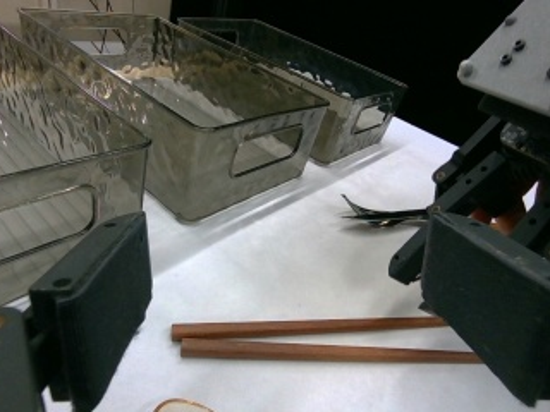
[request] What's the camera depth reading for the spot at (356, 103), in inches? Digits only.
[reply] 14.5
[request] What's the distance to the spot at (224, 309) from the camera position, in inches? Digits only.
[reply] 8.4
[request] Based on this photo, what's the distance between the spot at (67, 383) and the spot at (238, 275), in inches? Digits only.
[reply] 6.9
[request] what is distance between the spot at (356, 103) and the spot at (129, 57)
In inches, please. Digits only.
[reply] 10.9
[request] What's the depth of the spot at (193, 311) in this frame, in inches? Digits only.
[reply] 8.2
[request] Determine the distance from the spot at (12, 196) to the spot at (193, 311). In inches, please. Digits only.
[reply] 4.2
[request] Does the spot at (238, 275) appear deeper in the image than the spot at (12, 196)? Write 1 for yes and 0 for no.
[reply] 1
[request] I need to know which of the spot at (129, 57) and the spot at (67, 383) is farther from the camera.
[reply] spot at (129, 57)
